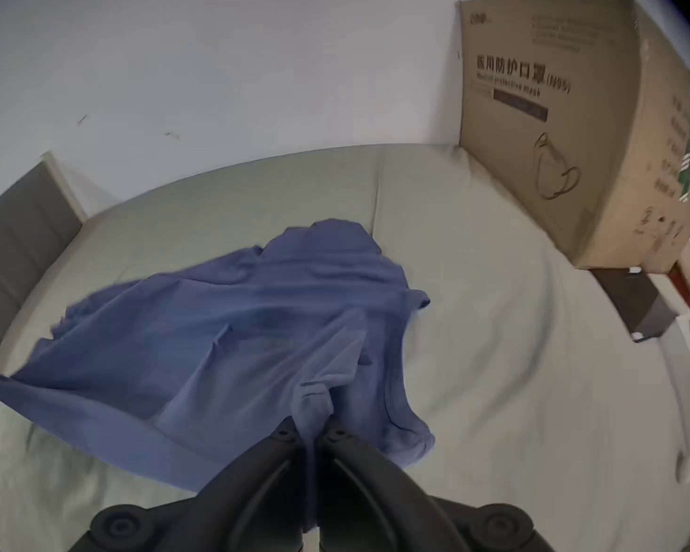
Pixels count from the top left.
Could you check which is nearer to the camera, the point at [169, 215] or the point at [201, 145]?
The point at [169, 215].

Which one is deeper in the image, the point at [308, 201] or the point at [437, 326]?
The point at [308, 201].

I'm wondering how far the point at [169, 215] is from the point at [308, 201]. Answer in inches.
15.1 inches.

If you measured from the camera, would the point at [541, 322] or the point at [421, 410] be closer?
The point at [421, 410].

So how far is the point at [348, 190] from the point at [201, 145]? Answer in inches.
21.9 inches.

